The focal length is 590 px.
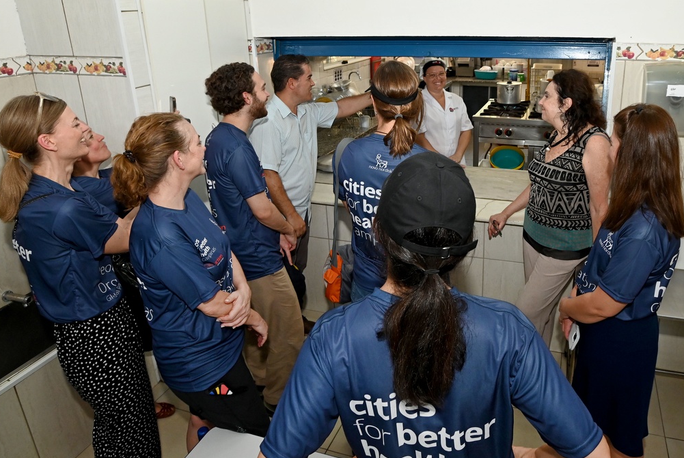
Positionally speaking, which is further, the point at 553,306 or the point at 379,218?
the point at 553,306

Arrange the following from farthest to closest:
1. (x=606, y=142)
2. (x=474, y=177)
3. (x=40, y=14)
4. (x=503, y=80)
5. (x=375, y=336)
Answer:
(x=503, y=80) > (x=474, y=177) > (x=40, y=14) > (x=606, y=142) > (x=375, y=336)

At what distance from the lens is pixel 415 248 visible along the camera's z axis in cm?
90

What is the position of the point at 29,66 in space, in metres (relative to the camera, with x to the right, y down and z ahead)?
(-1.34, -0.70, 2.53)

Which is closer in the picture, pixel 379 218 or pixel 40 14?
pixel 379 218

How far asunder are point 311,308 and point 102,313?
1.69m

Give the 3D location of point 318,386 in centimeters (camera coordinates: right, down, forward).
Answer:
(-4, 26, 96)

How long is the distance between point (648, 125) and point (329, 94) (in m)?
2.33

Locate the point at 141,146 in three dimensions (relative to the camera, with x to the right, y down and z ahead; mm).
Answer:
(-555, -228, 1624)

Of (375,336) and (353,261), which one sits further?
(353,261)

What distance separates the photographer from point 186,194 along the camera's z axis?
1827mm

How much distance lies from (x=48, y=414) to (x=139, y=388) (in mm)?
626

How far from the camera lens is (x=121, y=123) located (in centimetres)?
244

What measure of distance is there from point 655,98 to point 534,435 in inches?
58.8

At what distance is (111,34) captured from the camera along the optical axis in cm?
229

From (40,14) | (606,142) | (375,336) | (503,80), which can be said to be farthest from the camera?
(503,80)

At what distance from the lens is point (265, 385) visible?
2.61 metres

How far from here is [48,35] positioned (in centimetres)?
244

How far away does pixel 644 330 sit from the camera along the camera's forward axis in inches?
67.9

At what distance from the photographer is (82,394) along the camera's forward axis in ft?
6.26

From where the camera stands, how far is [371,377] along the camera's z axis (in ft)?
3.14

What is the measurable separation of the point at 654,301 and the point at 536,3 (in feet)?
4.74

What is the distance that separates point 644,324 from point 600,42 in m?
1.37
